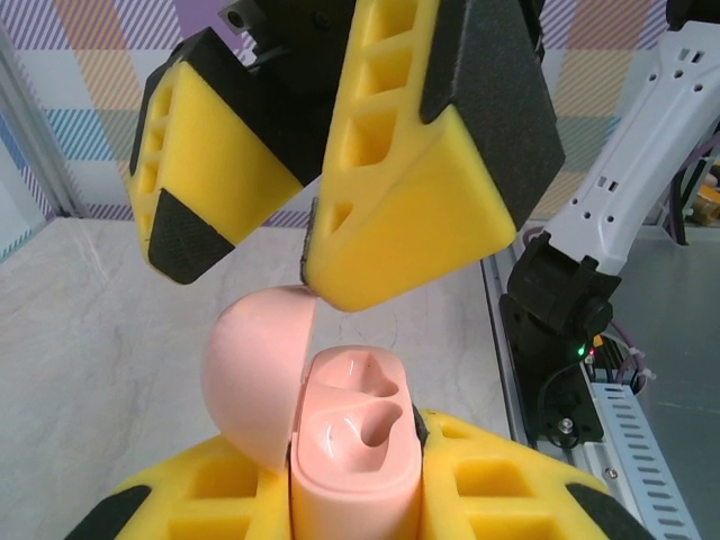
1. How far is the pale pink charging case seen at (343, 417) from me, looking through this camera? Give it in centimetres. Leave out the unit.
7
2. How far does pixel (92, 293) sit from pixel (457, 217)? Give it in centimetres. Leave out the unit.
64
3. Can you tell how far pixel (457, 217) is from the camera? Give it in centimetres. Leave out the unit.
8
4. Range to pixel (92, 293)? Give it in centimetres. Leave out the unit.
60
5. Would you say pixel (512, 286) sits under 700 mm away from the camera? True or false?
True.
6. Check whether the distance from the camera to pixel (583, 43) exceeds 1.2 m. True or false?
False.
